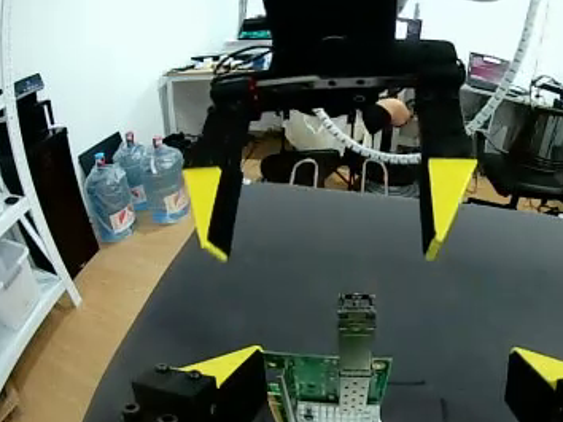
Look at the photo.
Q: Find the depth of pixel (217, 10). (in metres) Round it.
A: ~2.86 metres
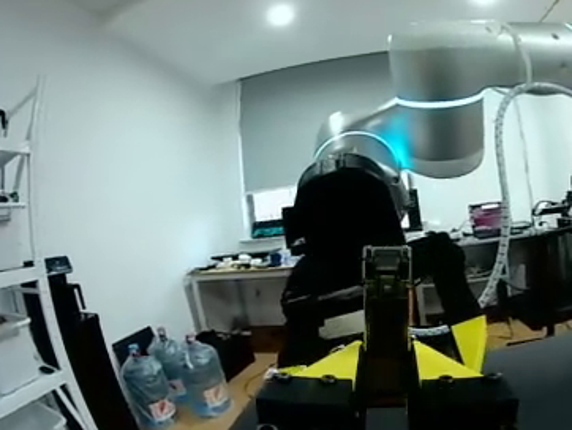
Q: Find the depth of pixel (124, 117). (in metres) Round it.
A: ~2.28 metres
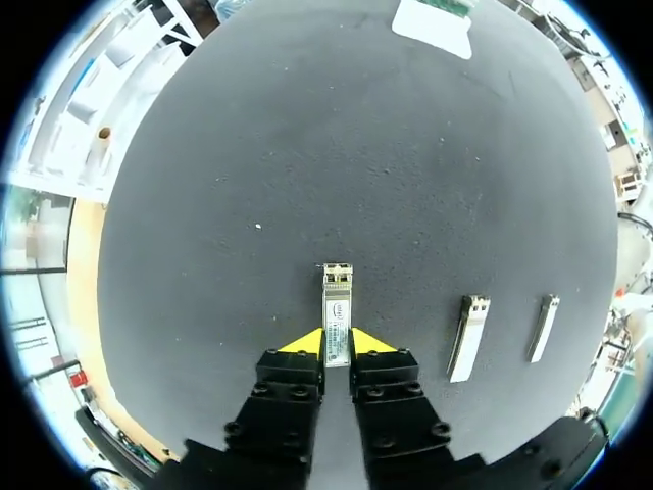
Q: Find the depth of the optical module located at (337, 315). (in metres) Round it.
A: ~0.10 metres
